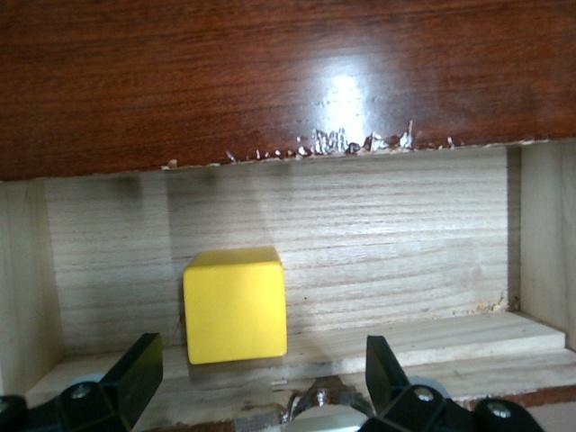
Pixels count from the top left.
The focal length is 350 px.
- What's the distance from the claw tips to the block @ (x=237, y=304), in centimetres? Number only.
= 2.4
